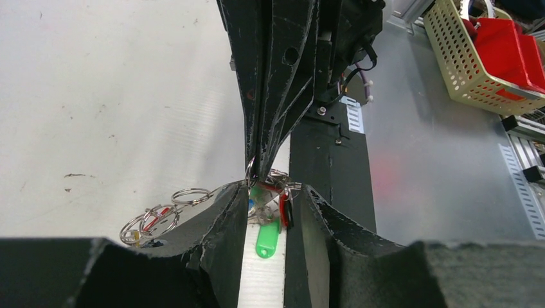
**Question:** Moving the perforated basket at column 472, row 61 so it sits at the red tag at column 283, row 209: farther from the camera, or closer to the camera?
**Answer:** closer

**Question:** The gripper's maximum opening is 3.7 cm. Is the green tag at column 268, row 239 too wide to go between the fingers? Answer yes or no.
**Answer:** no

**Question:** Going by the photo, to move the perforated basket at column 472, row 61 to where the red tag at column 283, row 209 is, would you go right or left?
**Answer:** left

